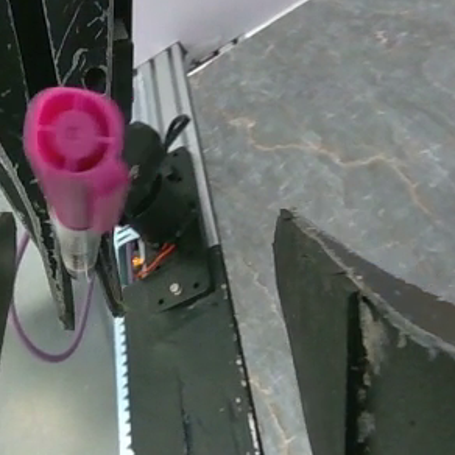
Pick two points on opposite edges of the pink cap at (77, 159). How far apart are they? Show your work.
Real span ≈ 1.2 cm
Edges: (32, 164), (120, 156)
Apparent span = √((120 − 32)² + (164 − 156)²) = 88 px
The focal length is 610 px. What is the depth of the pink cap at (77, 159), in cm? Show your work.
Distance = focal length × real span ÷ apparent span = 610 × 1.2 ÷ 88 = 8.3 cm
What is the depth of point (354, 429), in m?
0.09
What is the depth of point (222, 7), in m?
0.83
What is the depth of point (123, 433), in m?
0.53
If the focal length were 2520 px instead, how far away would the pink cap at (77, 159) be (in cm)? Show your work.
Distance = focal length × real span ÷ apparent span = 2520 × 1.2 ÷ 88 = 34.4 cm
